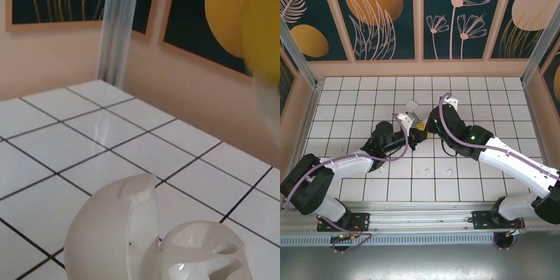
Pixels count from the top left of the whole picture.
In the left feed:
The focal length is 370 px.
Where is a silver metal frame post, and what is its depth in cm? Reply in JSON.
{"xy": [120, 14], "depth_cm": 72.5}
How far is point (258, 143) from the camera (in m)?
0.698
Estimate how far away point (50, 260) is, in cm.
35.3
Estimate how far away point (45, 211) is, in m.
0.406
